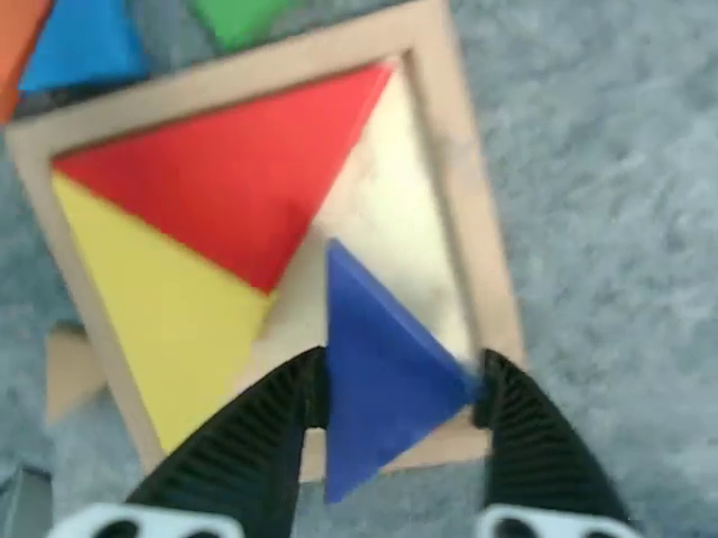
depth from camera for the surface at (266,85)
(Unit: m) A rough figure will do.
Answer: 0.12 m
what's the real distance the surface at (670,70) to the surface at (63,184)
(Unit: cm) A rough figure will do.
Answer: 15 cm
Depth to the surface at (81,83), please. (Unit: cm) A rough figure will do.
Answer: 14 cm
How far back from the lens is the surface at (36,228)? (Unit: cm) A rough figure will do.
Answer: 16 cm
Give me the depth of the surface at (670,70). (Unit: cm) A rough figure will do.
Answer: 11 cm
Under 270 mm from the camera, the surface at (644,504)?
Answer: yes
